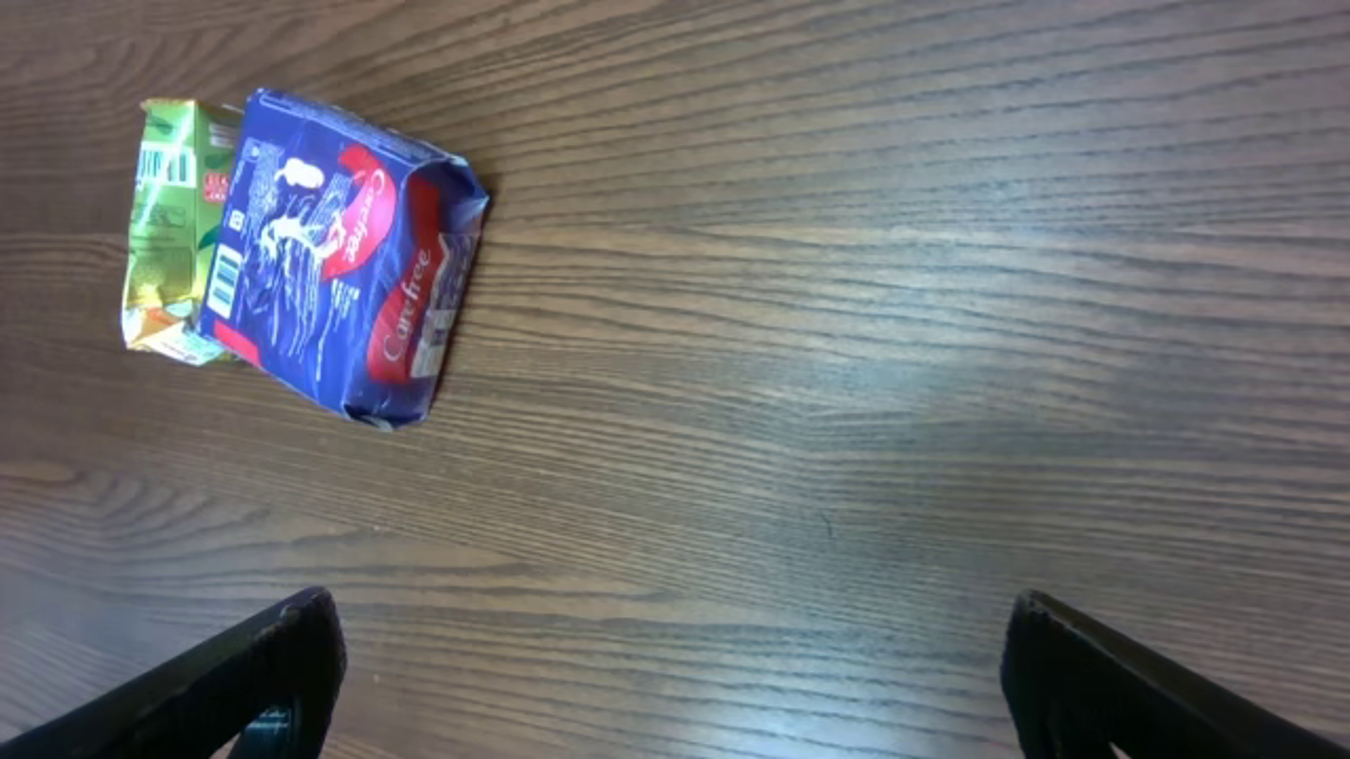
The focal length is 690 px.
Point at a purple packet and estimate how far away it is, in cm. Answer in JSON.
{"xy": [353, 207], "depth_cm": 29.4}
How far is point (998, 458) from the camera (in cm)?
25.8
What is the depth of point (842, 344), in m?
0.278
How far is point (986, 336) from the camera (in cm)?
25.9
